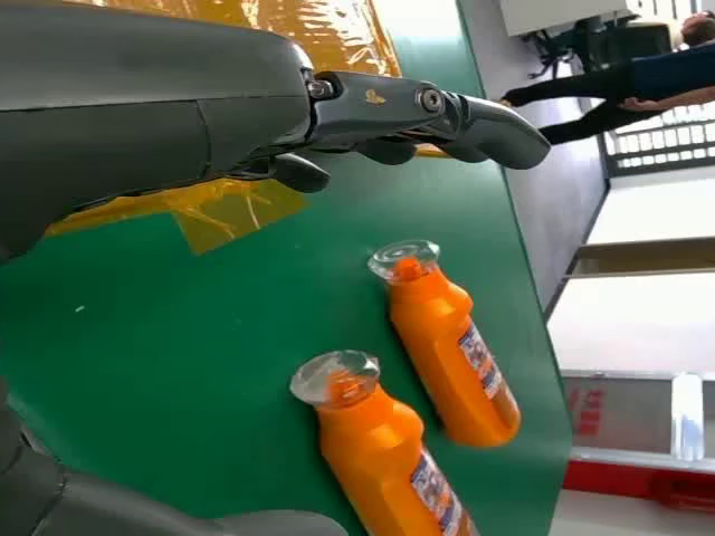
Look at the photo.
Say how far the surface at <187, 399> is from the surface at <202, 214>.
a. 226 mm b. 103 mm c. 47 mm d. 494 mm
b
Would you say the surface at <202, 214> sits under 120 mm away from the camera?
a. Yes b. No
b
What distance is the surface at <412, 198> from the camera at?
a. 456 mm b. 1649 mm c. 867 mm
a
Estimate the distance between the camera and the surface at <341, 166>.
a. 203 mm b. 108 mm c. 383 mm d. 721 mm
c
